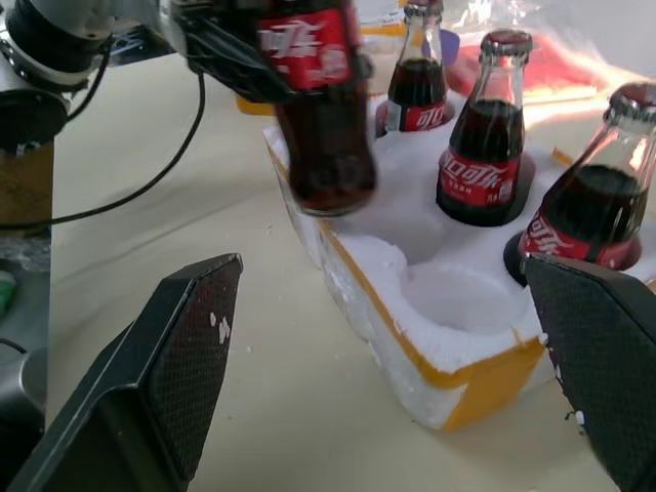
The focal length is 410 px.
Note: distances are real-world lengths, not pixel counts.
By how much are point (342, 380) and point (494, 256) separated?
132mm

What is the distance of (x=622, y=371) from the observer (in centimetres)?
6.6

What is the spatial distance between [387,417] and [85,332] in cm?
25.5

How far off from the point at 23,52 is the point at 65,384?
0.248m

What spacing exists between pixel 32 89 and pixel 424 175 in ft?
1.014

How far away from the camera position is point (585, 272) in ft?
0.261

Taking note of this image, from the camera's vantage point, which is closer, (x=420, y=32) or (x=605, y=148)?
(x=605, y=148)

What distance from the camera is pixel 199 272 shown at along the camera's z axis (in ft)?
0.266

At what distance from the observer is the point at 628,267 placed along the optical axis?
205mm

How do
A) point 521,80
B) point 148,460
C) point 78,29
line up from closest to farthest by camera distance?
point 148,460 < point 521,80 < point 78,29

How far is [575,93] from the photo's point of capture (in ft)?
1.727

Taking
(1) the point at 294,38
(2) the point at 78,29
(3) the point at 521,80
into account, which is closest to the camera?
(1) the point at 294,38

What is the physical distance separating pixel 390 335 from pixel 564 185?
11.9 centimetres

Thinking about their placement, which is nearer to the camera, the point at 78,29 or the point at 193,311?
the point at 193,311

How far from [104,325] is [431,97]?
326 millimetres

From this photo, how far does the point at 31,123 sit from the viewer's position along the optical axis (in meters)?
0.327

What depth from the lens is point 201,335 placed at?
2.90 inches

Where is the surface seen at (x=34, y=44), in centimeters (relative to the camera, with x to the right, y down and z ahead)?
(-20.9, -14.6, 28.8)

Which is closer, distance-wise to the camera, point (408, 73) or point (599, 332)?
point (599, 332)

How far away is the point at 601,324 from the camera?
0.072 m

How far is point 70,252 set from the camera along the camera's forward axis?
40.2 centimetres

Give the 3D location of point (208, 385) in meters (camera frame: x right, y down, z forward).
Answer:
(-0.022, 0.026, 0.076)

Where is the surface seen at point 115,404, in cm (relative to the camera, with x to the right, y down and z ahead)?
(-2.9, 2.2, 5.6)
